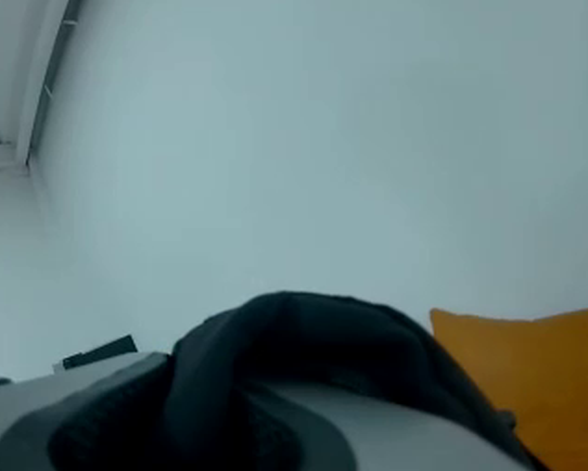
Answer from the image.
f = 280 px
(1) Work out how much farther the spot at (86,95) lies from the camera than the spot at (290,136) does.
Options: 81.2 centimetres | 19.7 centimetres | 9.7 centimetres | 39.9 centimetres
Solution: 39.9 centimetres
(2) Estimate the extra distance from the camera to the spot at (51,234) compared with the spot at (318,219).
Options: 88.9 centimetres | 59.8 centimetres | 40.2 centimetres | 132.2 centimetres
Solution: 88.9 centimetres
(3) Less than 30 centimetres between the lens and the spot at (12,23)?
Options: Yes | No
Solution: No
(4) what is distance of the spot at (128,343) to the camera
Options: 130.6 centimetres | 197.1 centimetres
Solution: 130.6 centimetres
